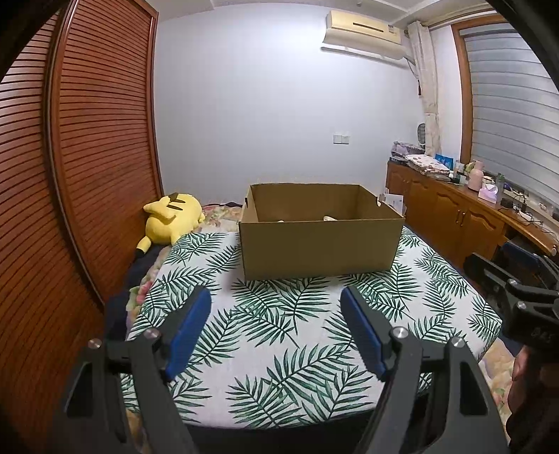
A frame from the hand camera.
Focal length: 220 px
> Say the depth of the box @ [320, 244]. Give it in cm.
The box @ [320, 244] sits about 37.6 cm away.
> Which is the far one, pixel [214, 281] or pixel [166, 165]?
Looks like pixel [166, 165].
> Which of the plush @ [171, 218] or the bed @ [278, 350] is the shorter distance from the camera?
The bed is nearer.
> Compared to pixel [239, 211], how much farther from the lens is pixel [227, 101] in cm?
About 36.2 cm.
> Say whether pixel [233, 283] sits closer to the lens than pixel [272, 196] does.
yes
